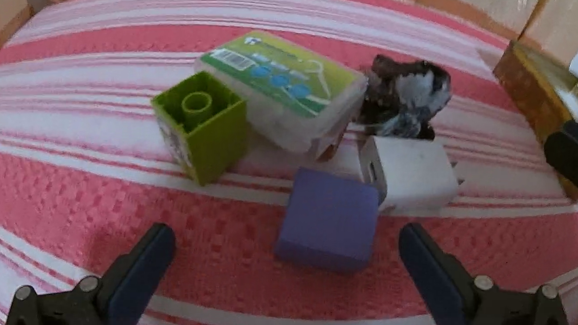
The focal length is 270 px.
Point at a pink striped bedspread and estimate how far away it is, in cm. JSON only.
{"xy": [55, 167], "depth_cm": 12.5}
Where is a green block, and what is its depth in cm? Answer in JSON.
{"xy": [201, 115], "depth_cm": 11.0}
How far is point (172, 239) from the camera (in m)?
0.104
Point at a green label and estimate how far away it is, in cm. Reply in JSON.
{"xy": [293, 75], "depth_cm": 12.3}
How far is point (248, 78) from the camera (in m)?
0.120
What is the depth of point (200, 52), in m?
0.205
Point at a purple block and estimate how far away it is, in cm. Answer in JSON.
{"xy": [329, 220], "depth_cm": 10.7}
